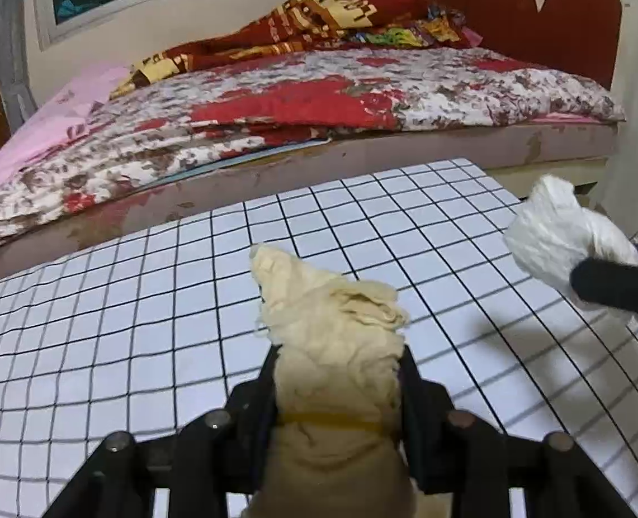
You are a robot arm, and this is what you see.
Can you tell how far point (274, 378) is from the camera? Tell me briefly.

Point (274, 378) sits 9.7 cm from the camera.

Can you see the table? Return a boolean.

true

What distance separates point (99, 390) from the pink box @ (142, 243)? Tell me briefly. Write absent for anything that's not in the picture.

absent

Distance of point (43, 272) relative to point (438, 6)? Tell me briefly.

The straight-line distance between point (438, 6) and point (43, 272) is 157.4 cm.

